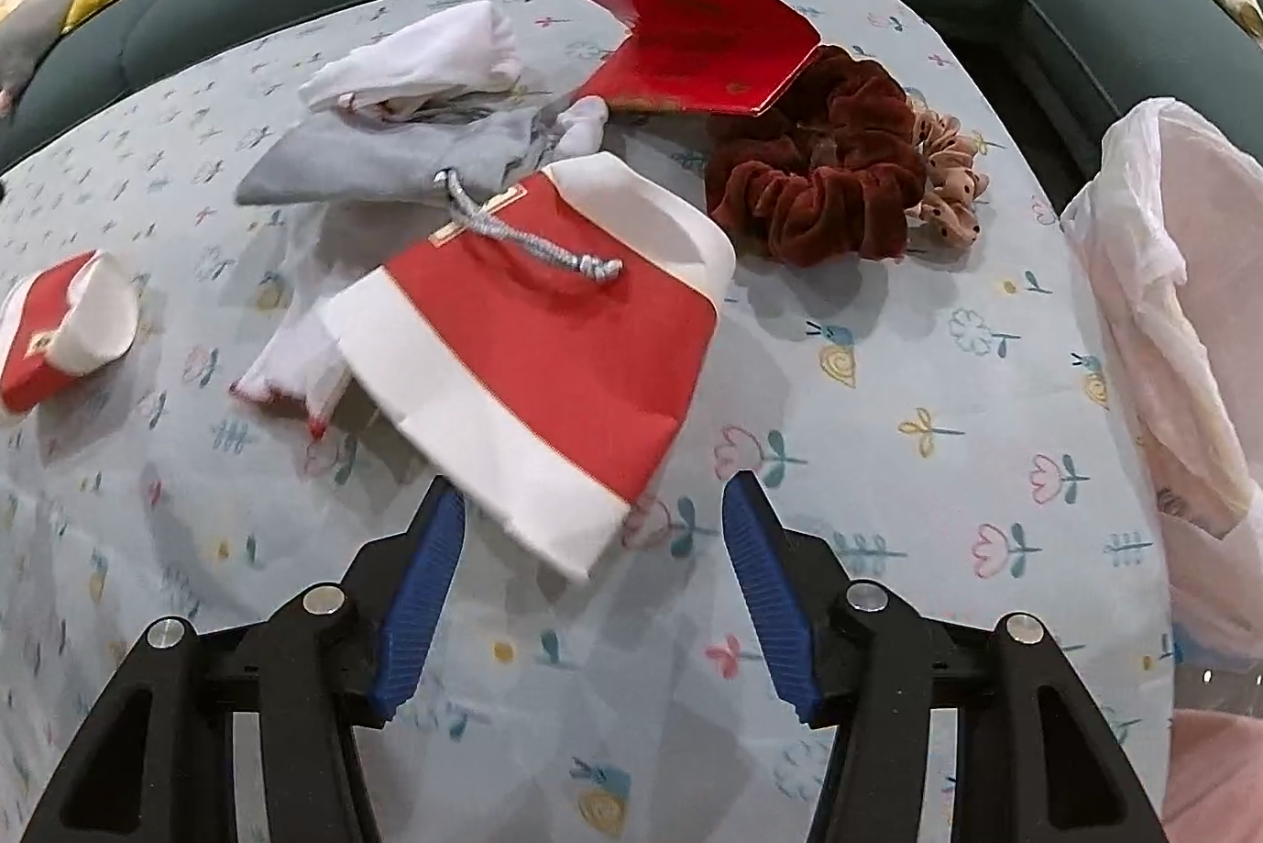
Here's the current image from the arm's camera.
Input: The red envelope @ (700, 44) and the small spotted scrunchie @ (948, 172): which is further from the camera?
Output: the red envelope
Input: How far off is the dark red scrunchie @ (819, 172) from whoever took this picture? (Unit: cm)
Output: approx. 14.9 centimetres
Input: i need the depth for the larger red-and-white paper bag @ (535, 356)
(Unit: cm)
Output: approx. 12.7 centimetres
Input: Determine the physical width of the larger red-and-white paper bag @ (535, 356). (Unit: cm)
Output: approx. 8.2 centimetres
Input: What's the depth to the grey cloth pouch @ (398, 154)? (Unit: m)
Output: approx. 0.163 metres
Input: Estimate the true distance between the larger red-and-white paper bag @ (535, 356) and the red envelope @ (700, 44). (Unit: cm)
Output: approx. 13.9 centimetres
